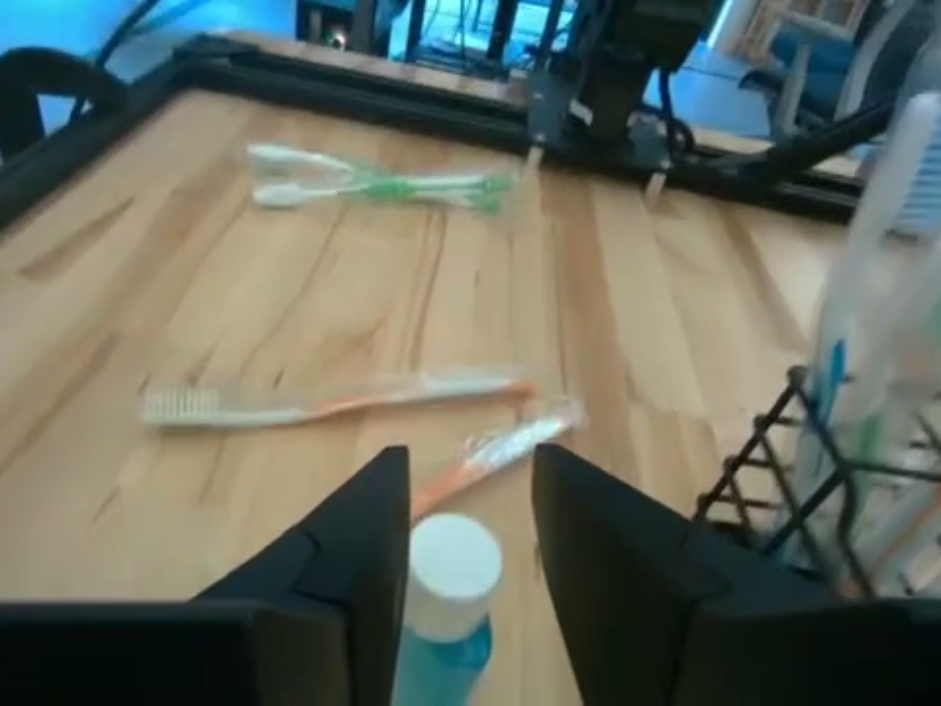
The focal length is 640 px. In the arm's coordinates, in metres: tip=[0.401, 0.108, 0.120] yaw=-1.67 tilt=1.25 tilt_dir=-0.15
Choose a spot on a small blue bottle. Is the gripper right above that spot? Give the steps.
Small blue bottle: at (451, 587)
Going straight down, the gripper lands at: (437, 610)
Gap right in the image ≈ 0.003 m
Gap up in the image ≈ 0.004 m
Image right, in the arm's axes = (cos(yaw), sin(yaw)) = (cos(-1.67), sin(-1.67)) = (-0.099, -0.995)
Image up, in the arm's axes = (-sin(yaw), cos(yaw)) = (0.995, -0.099)
Move = gap right × image right + gap up × image up = 0.003 × (-0.099, -0.995) + 0.004 × (0.995, -0.099) = (0.004, -0.003) m
Target = tip + move = (0.401, 0.108) + (0.004, -0.003) = (0.405, 0.105) m
Distance to move = √(0.004² + (-0.003)²) = 0.005 m
Lined up (within 0.02 m)? 0.005 < 0.02, so yes
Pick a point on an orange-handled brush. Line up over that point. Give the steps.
Orange-handled brush: at (328, 403)
Going straight down, the gripper lands at: (437, 610)
Gap right in the image ≈ -0.037 m
Gap up in the image ≈ 0.145 m
Image right, in the arm's axes = (cos(yaw), sin(yaw)) = (cos(-1.67), sin(-1.67)) = (-0.099, -0.995)
Image up, in the arm's axes = (-sin(yaw), cos(yaw)) = (0.995, -0.099)
Move = gap right × image right + gap up × image up = -0.037 × (-0.099, -0.995) + 0.145 × (0.995, -0.099) = (0.148, 0.022) m
Target = tip + move = (0.401, 0.108) + (0.148, 0.022) = (0.549, 0.130) m
Distance to move = √(0.148² + 0.022²) = 0.150 m
Lined up before moving (within 0.02 m)? 0.150 ≥ 0.02, so no
